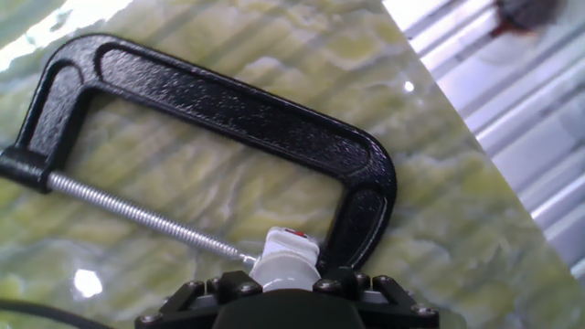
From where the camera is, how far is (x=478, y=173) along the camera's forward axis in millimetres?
338

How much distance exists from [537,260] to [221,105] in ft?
0.934

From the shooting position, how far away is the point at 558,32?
0.340 m

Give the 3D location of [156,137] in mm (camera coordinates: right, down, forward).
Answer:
(-113, -19, 338)

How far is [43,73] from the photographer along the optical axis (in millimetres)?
321

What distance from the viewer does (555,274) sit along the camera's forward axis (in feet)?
1.111

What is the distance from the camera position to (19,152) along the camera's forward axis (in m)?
0.313

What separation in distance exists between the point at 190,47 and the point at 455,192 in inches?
9.70

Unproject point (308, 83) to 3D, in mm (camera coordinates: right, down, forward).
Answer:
(11, -63, 337)

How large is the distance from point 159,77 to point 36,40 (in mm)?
111

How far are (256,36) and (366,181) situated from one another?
0.147 meters

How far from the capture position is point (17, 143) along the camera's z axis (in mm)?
317

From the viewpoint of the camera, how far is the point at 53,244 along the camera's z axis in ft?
1.113

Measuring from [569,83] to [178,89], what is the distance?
31.8 cm

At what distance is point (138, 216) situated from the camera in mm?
319

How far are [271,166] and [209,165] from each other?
5.1 cm

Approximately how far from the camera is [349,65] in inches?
13.28

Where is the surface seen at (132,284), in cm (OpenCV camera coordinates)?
(-13.4, 10.1, 34.0)
